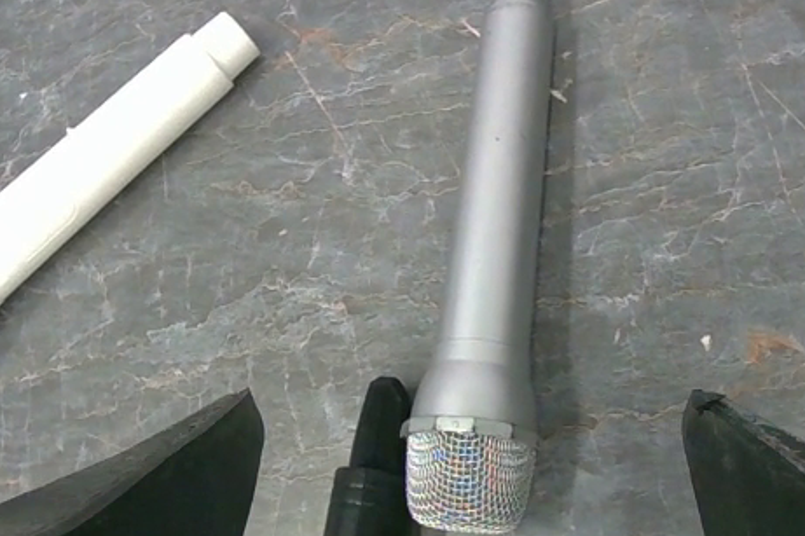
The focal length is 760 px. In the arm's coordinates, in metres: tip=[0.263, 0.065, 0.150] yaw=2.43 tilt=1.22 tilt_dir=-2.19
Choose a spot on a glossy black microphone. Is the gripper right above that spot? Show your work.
Glossy black microphone: pixel (371, 535)
Going straight down, the gripper lands at: (562, 486)
Offset right in the picture ≈ -0.064 m
Offset up in the picture ≈ -0.018 m
Picture right, in the arm's axes = (cos(yaw), sin(yaw)) = (cos(2.43), sin(2.43)) = (-0.757, 0.653)
Picture up, in the arm's axes = (-sin(yaw), cos(yaw)) = (-0.653, -0.757)
Move = offset right × picture right + offset up × picture up = -0.064 × (-0.757, 0.653) + (-0.018) × (-0.653, -0.757) = (0.060, -0.028) m
Target = tip + move = (0.263, 0.065) + (0.060, -0.028) = (0.323, 0.037) m
Length of the move = √(0.060² + (-0.028)²) = 0.066 m
Lined up (within 0.02 m)? 0.066 ≥ 0.02, so no
